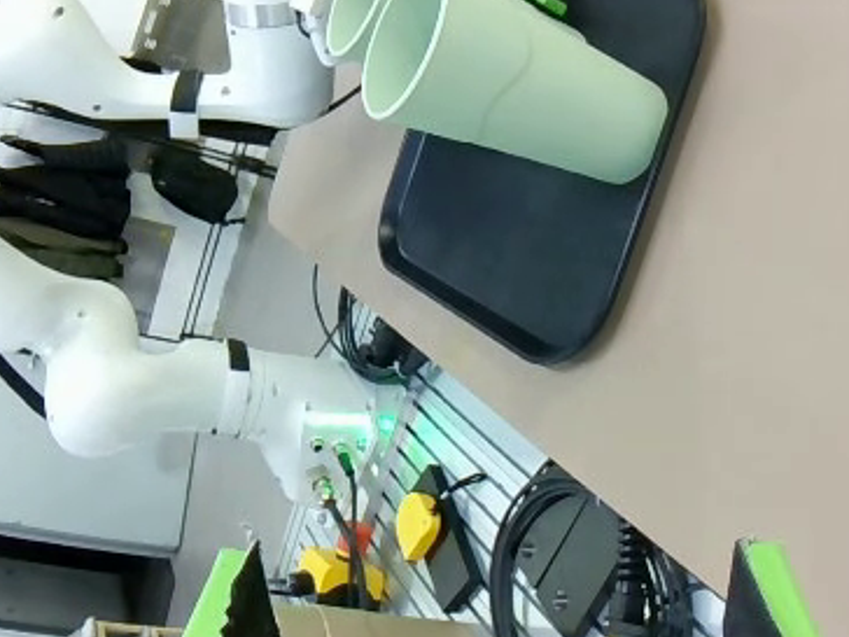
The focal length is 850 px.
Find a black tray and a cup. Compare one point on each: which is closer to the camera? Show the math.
Black tray: pixel (516, 243), depth ≈ 57.9 cm
Cup: pixel (469, 64), depth ≈ 39.0 cm
Compare the depths: 39.0 < 57.9
Answer: cup
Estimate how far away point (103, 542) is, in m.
4.419
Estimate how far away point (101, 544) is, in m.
4.420
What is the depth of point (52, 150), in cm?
359.0
